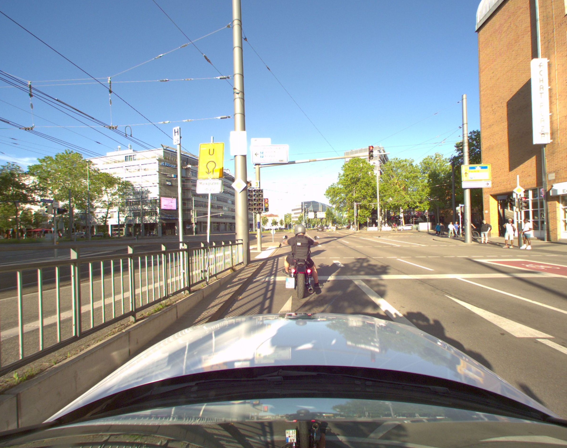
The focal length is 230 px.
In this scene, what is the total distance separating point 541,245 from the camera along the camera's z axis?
13.1m

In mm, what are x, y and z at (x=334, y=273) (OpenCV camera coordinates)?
(1677, 1578, 7389)

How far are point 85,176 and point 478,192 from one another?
73.5m

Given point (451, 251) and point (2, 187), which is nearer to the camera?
point (451, 251)

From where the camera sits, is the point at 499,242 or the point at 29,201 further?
the point at 29,201

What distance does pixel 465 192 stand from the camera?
31674 millimetres

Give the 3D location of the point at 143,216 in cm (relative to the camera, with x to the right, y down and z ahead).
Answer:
(-4003, -210, 6824)

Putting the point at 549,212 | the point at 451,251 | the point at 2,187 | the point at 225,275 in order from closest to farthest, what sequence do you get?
the point at 225,275 → the point at 451,251 → the point at 549,212 → the point at 2,187

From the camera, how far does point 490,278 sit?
20.2ft

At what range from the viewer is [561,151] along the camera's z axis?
14167mm

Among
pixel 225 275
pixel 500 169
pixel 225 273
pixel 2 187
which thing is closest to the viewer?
pixel 225 275

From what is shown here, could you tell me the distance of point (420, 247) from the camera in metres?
14.9

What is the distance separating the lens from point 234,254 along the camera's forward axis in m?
7.21

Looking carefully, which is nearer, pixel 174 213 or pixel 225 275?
pixel 225 275

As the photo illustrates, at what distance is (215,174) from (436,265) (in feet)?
26.8

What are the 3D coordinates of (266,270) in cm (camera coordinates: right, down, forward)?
(-59, 160, 797)

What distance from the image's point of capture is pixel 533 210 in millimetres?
16466

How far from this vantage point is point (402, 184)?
2327 inches

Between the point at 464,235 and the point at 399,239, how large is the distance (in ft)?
17.8

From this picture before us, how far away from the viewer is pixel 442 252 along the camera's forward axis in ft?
40.4

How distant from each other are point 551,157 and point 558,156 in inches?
15.5

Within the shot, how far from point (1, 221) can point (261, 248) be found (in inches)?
3726

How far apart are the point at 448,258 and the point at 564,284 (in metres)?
4.82
